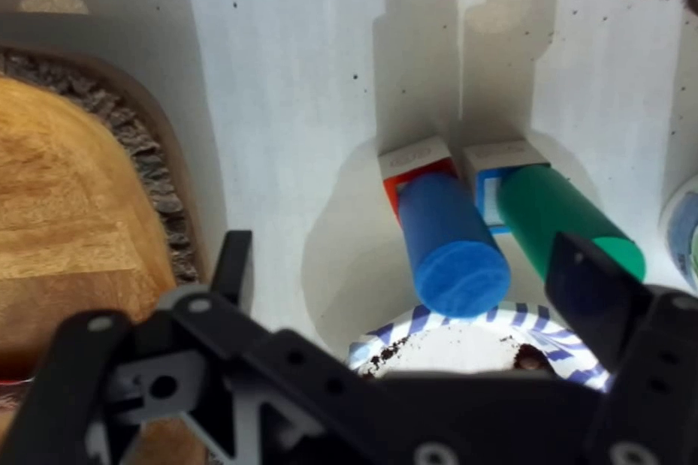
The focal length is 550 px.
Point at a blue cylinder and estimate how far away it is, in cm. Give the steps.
Pixel: (460, 267)
Opposite edges: (412, 266), (486, 225)
Apparent size = sqrt((486 - 412)**2 + (266 - 225)**2) = 85 px
Actual size ~ 2.8 cm
Distance from the camera = focal length * actual size / apparent size = 550 * 2.8 / 85 = 18.1 cm
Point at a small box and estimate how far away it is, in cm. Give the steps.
Pixel: (423, 158)
Opposite edges: (385, 187), (452, 162)
Apparent size = sqrt((452 - 385)**2 + (187 - 162)**2) = 72 px
Actual size ~ 2.8 cm
Distance from the camera = focal length * actual size / apparent size = 550 * 2.8 / 72 = 21.4 cm
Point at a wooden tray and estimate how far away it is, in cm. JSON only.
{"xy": [9, 163], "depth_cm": 24.9}
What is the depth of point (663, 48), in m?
0.226
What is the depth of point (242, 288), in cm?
13.2
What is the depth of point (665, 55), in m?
0.227
